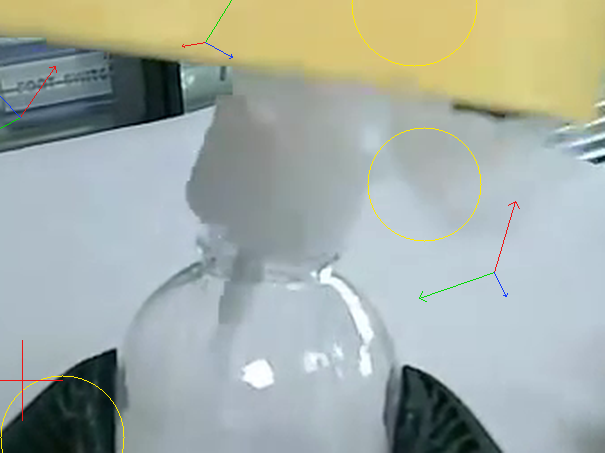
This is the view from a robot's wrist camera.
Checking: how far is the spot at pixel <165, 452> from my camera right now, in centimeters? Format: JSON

{"estimate_cm": 12}

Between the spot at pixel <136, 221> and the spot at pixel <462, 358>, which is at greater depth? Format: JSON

{"estimate": "spot at pixel <136, 221>"}

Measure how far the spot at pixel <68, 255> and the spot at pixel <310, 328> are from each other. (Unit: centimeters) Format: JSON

{"estimate_cm": 40}

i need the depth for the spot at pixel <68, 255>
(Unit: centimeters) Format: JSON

{"estimate_cm": 48}

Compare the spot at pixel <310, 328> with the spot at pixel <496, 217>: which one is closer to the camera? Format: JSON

{"estimate": "spot at pixel <310, 328>"}

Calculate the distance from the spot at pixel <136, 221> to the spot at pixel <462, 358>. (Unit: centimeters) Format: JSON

{"estimate_cm": 25}

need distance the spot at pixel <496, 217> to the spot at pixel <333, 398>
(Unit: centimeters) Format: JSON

{"estimate_cm": 45}

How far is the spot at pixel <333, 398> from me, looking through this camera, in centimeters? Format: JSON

{"estimate_cm": 11}

